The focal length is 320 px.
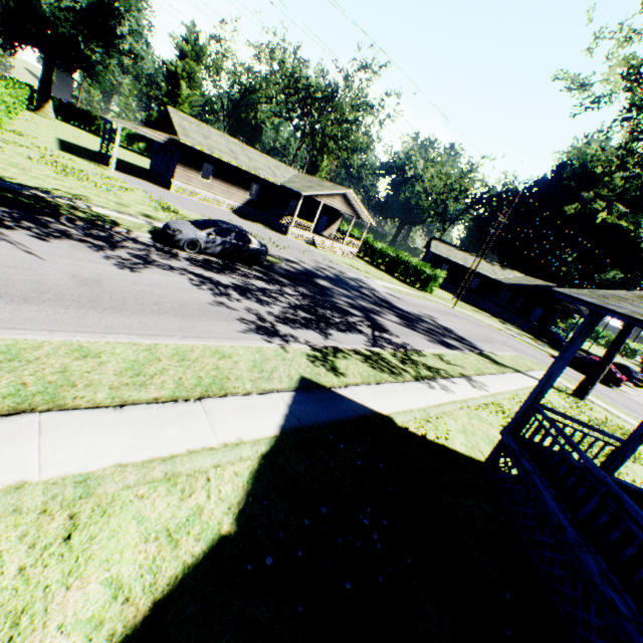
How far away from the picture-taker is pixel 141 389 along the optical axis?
5.66m

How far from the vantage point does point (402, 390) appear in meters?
9.96

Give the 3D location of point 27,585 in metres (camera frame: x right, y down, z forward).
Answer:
(-2.74, 2.46, 3.00)

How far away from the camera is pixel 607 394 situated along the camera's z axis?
23.8 meters

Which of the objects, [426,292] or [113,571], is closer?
[113,571]

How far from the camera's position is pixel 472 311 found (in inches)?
1455

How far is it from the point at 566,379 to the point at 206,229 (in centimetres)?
2484

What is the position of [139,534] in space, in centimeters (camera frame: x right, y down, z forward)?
(-211, 247, 372)

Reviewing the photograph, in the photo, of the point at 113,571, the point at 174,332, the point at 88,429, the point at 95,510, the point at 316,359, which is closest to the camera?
the point at 113,571

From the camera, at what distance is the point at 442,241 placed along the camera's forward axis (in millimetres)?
51750

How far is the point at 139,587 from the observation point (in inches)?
130

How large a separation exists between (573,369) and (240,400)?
3258 cm

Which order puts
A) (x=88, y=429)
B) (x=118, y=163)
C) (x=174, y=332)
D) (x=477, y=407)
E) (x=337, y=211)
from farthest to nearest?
(x=337, y=211), (x=118, y=163), (x=477, y=407), (x=174, y=332), (x=88, y=429)

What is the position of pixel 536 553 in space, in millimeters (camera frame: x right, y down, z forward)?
(3862, 4170, 5789)

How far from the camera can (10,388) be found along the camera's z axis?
466 cm

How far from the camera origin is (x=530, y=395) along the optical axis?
24.3 feet

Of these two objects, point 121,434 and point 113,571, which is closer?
point 113,571

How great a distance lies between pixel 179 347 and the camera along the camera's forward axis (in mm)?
7293

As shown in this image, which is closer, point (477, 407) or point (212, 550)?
point (212, 550)

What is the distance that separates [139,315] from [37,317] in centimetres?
195

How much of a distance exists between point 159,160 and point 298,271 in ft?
79.3

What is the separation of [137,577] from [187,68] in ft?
210

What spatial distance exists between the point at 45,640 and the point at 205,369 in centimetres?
452
